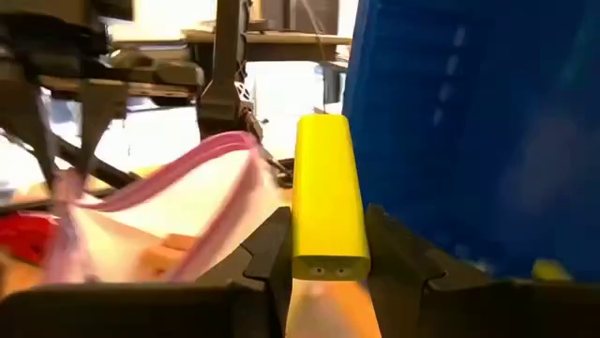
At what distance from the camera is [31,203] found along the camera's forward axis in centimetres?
43.6

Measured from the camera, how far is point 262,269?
0.204ft

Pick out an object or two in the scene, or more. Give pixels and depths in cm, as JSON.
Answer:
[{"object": "lime yellow-green block", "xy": [329, 198], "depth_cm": 10.2}]

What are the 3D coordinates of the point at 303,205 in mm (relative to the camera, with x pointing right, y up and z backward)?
(1, -11, -100)

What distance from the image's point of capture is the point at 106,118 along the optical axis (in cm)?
21.2

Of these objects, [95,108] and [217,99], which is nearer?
[95,108]

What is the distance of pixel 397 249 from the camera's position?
0.07 m

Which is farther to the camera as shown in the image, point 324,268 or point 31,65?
point 31,65

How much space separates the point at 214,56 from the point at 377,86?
24.1cm

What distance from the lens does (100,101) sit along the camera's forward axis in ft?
0.68

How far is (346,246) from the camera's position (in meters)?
0.09

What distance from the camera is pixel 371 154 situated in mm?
362

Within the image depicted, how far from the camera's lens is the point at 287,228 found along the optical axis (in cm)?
8.6

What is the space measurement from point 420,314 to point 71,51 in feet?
0.81

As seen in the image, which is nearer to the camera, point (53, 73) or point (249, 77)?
point (53, 73)

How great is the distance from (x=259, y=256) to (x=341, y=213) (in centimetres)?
3.7

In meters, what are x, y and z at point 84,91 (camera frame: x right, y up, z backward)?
(-0.145, 0.053, -0.202)
